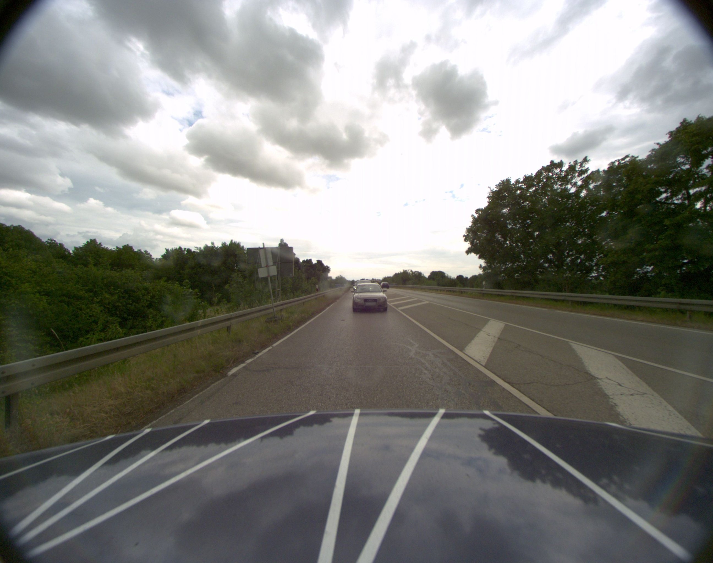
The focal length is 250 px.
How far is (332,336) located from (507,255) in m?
16.3

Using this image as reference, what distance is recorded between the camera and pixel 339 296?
83.4 feet

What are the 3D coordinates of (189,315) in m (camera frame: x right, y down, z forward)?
(-4.98, 0.91, 7.40)

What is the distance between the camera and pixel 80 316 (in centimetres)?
1149

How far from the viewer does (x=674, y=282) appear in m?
10.8

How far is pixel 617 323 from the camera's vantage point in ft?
26.9

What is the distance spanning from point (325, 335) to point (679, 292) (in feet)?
55.1

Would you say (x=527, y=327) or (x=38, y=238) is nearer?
(x=527, y=327)

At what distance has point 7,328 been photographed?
9.51 meters

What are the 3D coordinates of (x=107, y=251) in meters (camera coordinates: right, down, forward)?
(-41.87, -5.39, 41.88)

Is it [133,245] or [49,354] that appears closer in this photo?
[49,354]

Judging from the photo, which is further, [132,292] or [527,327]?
[132,292]

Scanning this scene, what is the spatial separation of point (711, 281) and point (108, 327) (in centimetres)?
2636

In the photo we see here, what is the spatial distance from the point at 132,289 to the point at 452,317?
17.6m

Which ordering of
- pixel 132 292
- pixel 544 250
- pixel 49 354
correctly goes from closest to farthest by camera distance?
pixel 49 354, pixel 132 292, pixel 544 250

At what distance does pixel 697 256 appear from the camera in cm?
971

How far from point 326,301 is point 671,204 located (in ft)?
64.3

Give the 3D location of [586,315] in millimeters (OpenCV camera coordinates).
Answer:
(8993, 1224, 9848)

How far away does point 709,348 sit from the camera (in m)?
5.37

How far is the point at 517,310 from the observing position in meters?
12.2

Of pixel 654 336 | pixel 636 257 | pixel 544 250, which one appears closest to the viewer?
pixel 654 336

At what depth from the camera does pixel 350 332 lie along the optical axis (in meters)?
8.07

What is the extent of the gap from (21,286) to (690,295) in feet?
87.4
